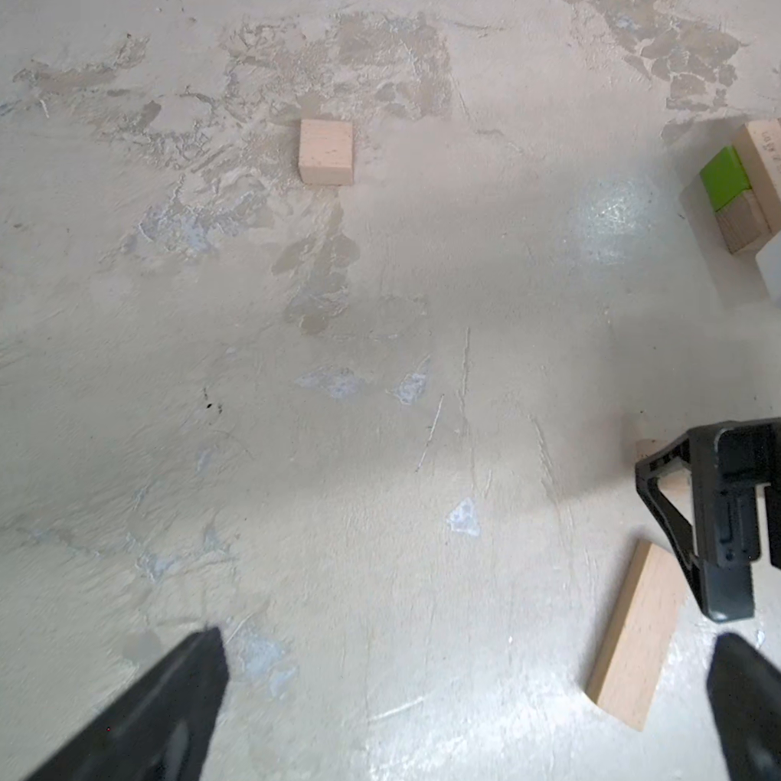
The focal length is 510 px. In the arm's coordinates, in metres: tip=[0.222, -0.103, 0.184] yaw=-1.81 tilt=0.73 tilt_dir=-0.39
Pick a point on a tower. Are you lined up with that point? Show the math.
Tower: at (765, 182)
Where the gripper would land if it went straight down: (414, 517)
Gap right in the image ≈ 0.204 m
Gap up in the image ≈ 0.175 m
Image right, in the arm's axes = (cos(yaw), sin(yaw)) = (cos(-1.81), sin(-1.81)) = (-0.237, -0.972)
Image up, in the arm's axes = (-sin(yaw), cos(yaw)) = (0.972, -0.237)
Move = gap right × image right + gap up × image up = 0.204 × (-0.237, -0.972) + 0.175 × (0.972, -0.237) = (0.122, -0.240) m
New position = tip + move = (0.222, -0.103) + (0.122, -0.240) = (0.344, -0.343) m
Distance to move = √(0.122² + (-0.240)²) = 0.269 m
Lined up (within 0.02 m)? 0.269 ≥ 0.02, so no
